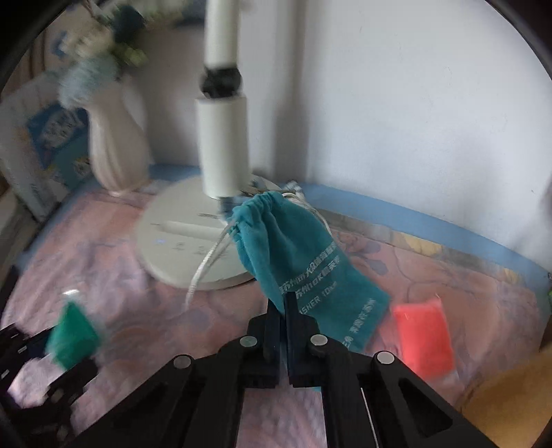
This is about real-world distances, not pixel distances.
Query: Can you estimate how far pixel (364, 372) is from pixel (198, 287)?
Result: 120 mm
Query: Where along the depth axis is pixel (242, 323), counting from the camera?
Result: 136 mm
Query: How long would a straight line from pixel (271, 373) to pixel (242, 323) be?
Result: 76 mm
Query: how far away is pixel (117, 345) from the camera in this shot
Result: 114 mm
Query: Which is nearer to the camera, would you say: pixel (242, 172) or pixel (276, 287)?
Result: pixel (276, 287)
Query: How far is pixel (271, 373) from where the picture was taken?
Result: 64 mm
